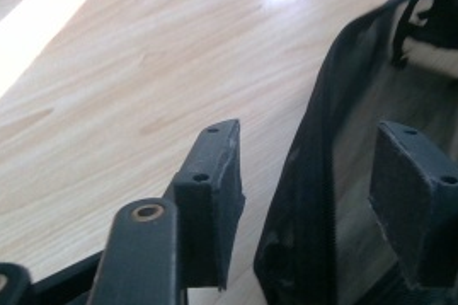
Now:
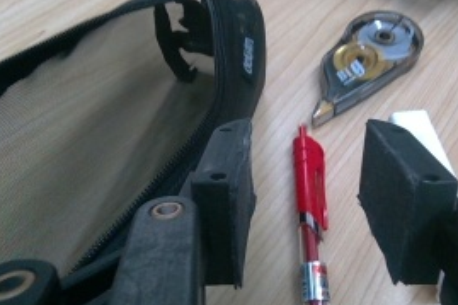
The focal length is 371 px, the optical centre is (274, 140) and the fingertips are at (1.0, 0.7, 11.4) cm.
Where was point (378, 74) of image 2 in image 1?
out of view
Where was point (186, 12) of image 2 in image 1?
[432, 6]
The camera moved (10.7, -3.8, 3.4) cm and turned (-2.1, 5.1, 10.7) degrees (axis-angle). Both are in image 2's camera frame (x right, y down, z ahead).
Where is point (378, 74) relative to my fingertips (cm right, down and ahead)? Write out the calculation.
Same point in image 1: out of view, so can't triangulate
Depth by eye: about 21.7 cm
Right of the camera = (x - centre x) * depth / focal length = (378 - 274) * 21.7 / 371 = 6.1 cm
Down from the camera = (y - centre y) * depth / focal length = (74 - 140) * 21.7 / 371 = -3.9 cm
From the fingertips = (right, down, depth) - fingertips = (6.1, -3.9, 21.7) - (1.0, 0.7, 11.4) = (5.1, -4.6, 10.3) cm
Would closing now pinch that exact spot? no
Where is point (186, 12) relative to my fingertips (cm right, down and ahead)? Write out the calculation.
Same point in image 1: (432, 6)
Lens distortion: small
With the camera's turn undone = (432, 6) rotated by (2.1, -5.1, -10.7) degrees = (369, -29)
Parallax in x = 369 - 186 = 183 px
Pixels from centre = 369 - 274 = 95 px
Depth = (focal length * move right - pixels from centre * move ahead) / parallax = (371 * 10.7 - 95 * 3.4) / 183 = (3969.7 - 323) / 183 = 3646.7 / 183 = 19.9 cm
Right of the camera = (x - centre x) * depth / focal length = (186 - 274) * 19.9 / 371 = -4.7 cm
Down from the camera = (y - centre y) * depth / focal length = (12 - 140) * 19.9 / 371 = -6.9 cm
From the fingertips = (right, down, depth) - fingertips = (-4.7, -6.9, 19.9) - (1.0, 0.7, 11.4) = (-5.7, -7.6, 8.5) cm
Would closing now pinch that exact spot? no
